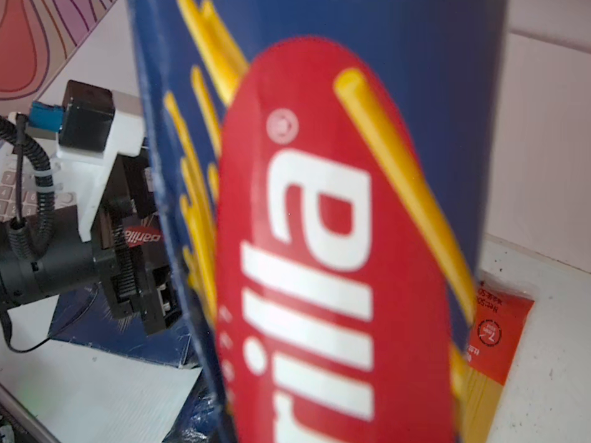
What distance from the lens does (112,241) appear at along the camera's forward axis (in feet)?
0.96

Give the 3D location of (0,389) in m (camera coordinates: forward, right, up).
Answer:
(0.490, -0.309, -0.161)

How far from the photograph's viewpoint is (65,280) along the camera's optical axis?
0.30 metres

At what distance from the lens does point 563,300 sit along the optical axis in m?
0.41

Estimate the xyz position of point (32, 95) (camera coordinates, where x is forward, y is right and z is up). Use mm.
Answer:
(622, -376, 173)

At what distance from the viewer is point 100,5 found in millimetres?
635

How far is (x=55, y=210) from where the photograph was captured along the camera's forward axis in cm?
29.8

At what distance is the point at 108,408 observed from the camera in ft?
1.51

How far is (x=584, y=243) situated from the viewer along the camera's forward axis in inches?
13.85

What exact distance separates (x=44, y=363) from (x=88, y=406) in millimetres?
71

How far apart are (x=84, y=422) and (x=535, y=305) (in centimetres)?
46.4

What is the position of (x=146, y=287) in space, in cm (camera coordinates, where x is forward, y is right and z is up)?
(29.6, -9.8, -4.0)

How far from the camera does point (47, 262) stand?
0.29 metres

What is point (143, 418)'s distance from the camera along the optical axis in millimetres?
449

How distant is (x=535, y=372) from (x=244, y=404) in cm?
42.4
